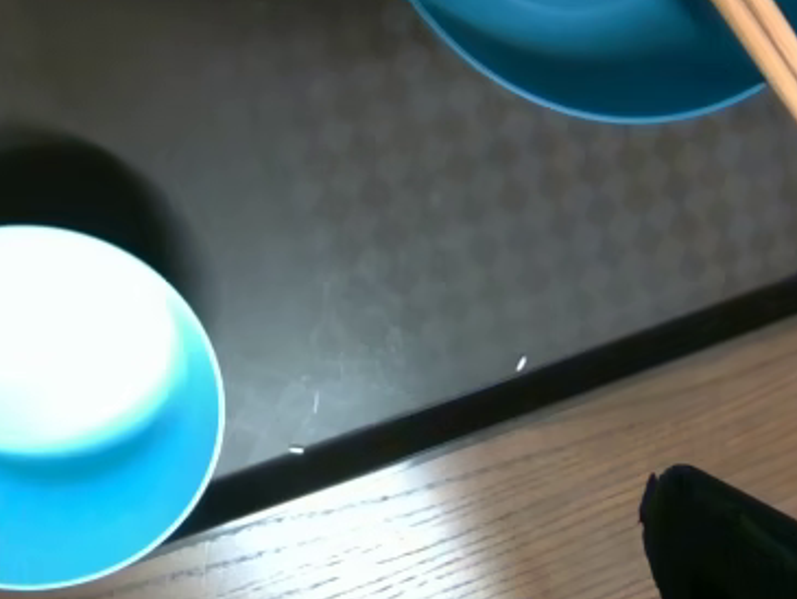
Q1. how far the black tray near (16, 27) from gripper fingers
Tell me briefly.
A1. 8.3 in in a straight line.

Q2. Going 10 in along the direction the fingers point: short of the light-blue cup near (22, 307) still?
A2. No.

Q3. Left or right of the claw is the light-blue cup near (22, 307)? Tell me briefly.
A3. Left.

